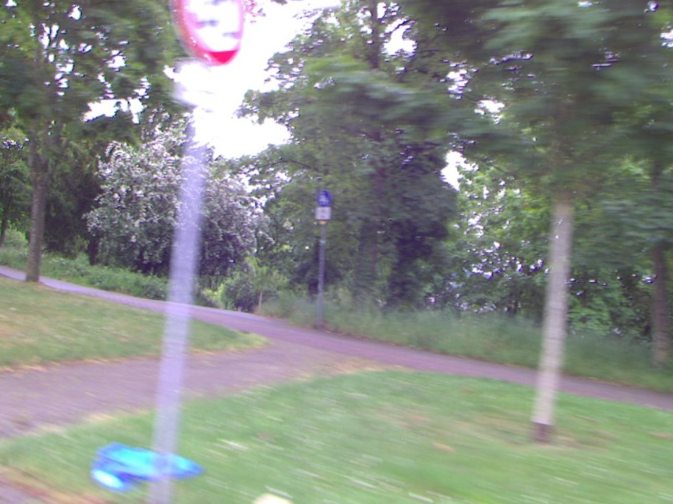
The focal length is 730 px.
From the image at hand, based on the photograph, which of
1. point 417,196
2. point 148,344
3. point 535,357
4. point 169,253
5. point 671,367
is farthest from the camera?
point 169,253

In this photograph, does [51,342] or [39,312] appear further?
[39,312]

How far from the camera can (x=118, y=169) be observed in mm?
31419

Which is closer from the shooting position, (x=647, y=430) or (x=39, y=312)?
(x=647, y=430)

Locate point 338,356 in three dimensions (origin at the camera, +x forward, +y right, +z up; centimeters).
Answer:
(1308, 3, -182)

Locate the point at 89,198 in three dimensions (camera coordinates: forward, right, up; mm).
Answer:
(31527, -10894, 2247)

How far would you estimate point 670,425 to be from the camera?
28.2 feet

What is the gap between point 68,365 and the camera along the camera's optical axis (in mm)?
8463

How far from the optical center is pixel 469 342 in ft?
51.1

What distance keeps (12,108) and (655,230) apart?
33.9 feet

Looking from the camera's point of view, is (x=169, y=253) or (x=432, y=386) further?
(x=169, y=253)

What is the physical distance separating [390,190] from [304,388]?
10.6 m

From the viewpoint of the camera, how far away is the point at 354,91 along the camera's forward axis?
22.6 feet

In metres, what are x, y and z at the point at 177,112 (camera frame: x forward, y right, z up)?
(14.47, -3.20, 2.69)

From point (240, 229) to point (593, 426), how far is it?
23433mm

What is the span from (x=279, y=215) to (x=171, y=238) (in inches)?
176

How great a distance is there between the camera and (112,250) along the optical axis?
29.1m

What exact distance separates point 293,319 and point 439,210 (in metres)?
4.57

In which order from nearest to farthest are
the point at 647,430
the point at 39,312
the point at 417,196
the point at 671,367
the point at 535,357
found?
the point at 647,430
the point at 39,312
the point at 671,367
the point at 535,357
the point at 417,196

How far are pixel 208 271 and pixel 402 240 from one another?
39.5 feet

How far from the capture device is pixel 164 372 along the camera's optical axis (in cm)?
895

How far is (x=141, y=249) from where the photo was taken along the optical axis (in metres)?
28.8

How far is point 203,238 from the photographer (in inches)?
1161
